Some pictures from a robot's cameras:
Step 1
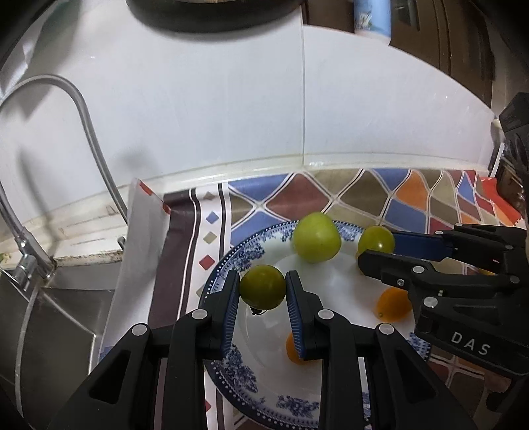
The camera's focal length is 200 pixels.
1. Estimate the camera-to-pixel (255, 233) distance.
225 mm
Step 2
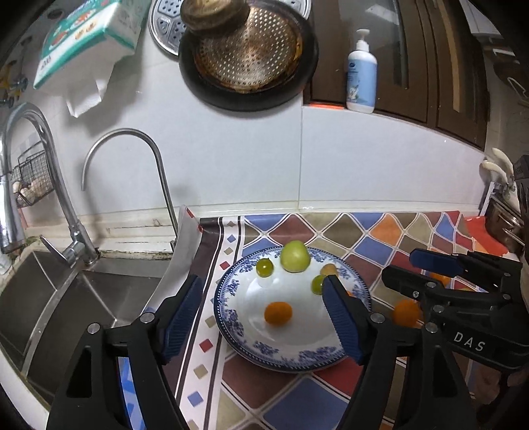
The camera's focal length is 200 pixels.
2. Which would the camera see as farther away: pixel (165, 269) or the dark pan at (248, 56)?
pixel (165, 269)
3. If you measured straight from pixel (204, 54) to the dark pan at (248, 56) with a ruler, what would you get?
67 mm
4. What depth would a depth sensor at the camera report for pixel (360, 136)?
330 mm
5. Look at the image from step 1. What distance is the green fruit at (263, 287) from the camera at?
106 mm
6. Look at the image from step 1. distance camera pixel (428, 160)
294 mm
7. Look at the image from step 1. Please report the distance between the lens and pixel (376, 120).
243 mm
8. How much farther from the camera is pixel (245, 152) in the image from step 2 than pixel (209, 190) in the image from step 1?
102 mm
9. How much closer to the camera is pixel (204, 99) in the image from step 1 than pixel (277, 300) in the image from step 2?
69 mm
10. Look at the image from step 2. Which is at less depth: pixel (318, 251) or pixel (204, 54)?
pixel (204, 54)
